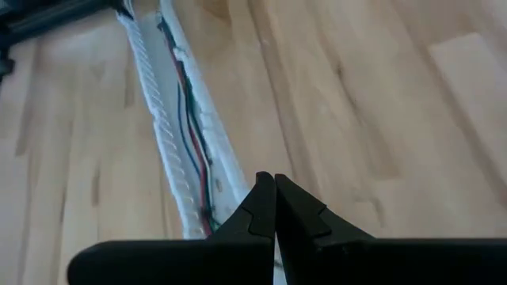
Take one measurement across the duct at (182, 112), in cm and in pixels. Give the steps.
Actual size ≈ 7.1 cm
Edge pixels: (153, 122), (212, 104)
Size in the image = √((212 − 153)² + (122 − 104)²) = 62 px
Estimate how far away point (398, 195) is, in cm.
19.9
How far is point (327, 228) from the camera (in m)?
0.062
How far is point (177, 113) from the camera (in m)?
0.282
